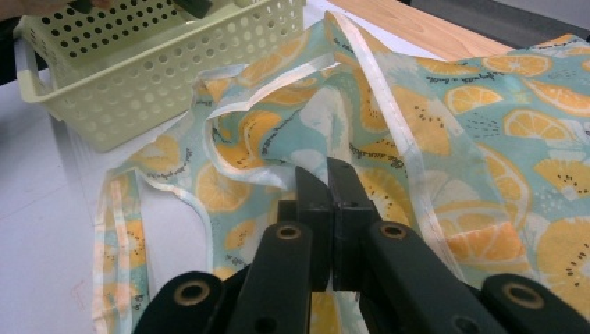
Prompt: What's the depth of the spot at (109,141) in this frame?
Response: Somewhere near 31.0 centimetres.

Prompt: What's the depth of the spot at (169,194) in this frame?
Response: Somewhere near 27.6 centimetres.

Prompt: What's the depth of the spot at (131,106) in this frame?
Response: Somewhere near 29.7 centimetres.

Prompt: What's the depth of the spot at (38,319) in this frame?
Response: Somewhere near 22.3 centimetres.

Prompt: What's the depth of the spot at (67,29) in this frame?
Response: Somewhere near 39.1 centimetres.

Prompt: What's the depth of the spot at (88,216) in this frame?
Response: Somewhere near 27.3 centimetres.

